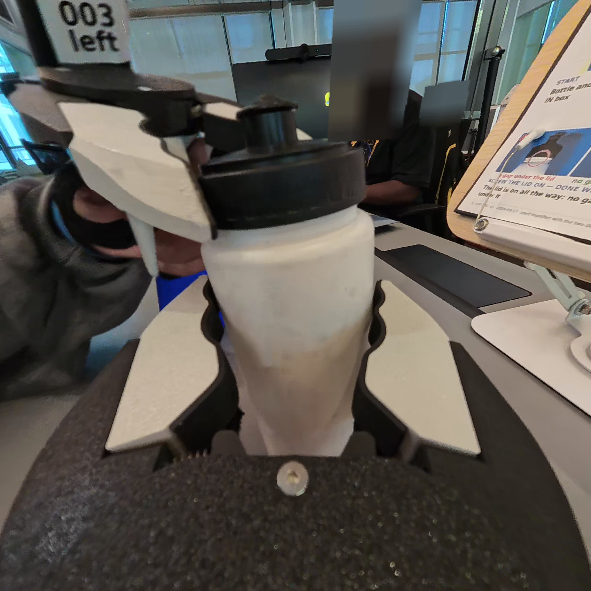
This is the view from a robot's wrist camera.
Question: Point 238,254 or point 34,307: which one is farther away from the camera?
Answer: point 34,307

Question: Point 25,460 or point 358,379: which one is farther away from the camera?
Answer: point 25,460

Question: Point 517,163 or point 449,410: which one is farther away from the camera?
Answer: point 517,163

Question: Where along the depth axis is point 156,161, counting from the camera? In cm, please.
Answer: 7.9 centimeters.

